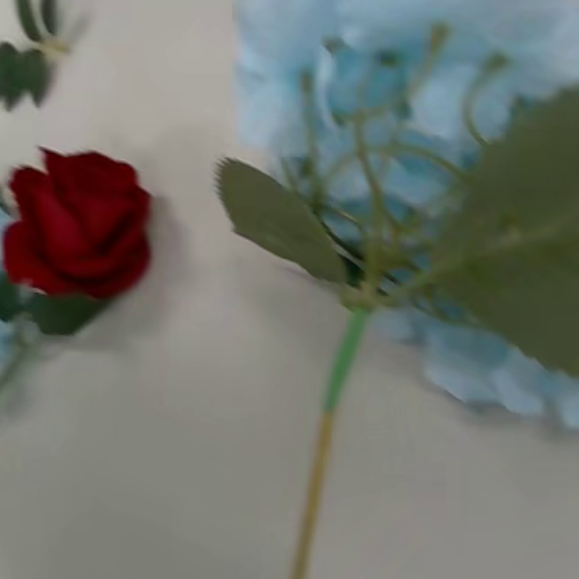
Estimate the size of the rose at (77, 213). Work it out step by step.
True size ≈ 8.0 cm
Edge pixels: (77, 154), (77, 293)
Size in the image = 293 - 154 = 139 px
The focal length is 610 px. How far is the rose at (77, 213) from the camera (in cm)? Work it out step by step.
Depth = focal length × true size / size in the image = 610 × 8.0 / 139 = 35.1 cm
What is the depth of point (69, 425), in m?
0.378
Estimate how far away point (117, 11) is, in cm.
46.1
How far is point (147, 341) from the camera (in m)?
0.350
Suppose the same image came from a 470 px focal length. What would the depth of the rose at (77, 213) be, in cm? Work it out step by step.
Depth = focal length × true size / size in the image = 470 × 8.0 / 139 = 27.1 cm
